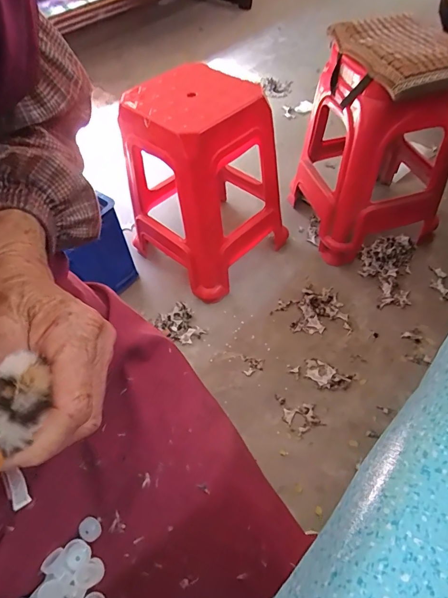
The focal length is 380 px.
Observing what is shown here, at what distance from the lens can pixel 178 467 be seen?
27.2cm

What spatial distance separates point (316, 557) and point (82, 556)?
20.4cm

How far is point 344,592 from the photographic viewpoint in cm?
12.0

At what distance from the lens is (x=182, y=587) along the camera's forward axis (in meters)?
0.247

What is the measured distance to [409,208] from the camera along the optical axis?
112.1 cm

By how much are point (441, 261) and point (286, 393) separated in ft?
2.250

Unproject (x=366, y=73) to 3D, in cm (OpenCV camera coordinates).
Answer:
(34.2, -53.6, 91.0)

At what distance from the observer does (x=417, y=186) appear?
55.32 inches

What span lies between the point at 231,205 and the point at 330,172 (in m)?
0.436

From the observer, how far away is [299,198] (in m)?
1.366

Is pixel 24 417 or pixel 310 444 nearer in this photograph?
pixel 24 417

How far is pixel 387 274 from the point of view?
45.42 inches

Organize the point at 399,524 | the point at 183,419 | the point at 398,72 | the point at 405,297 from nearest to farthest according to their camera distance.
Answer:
the point at 399,524 < the point at 183,419 < the point at 398,72 < the point at 405,297

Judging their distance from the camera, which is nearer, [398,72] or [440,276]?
[398,72]

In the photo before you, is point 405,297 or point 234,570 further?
point 405,297

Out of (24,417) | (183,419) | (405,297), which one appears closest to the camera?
(24,417)

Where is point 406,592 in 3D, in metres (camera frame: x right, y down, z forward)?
(0.060, 0.097, 0.118)

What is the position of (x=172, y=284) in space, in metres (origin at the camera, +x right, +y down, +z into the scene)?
(-0.165, -0.045, 1.221)

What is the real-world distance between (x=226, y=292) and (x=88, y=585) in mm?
928

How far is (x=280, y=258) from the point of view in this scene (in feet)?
4.080

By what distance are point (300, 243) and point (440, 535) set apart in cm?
120.3

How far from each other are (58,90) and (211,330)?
0.838 meters

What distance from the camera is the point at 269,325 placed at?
3.563 ft
